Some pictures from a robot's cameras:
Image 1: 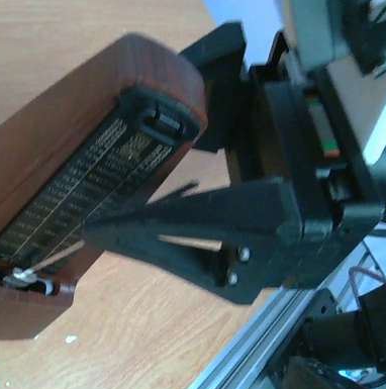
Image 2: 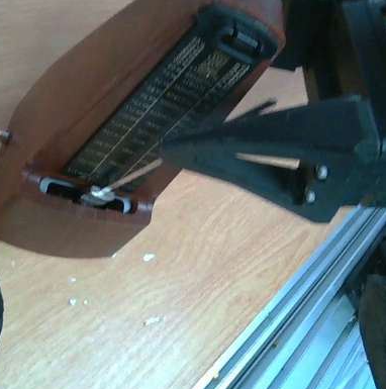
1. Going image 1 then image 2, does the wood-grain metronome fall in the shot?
no
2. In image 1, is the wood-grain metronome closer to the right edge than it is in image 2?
no
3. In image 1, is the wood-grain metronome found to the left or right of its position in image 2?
left
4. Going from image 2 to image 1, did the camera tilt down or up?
up
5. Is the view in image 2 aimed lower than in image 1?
yes
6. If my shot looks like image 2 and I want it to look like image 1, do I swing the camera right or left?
right
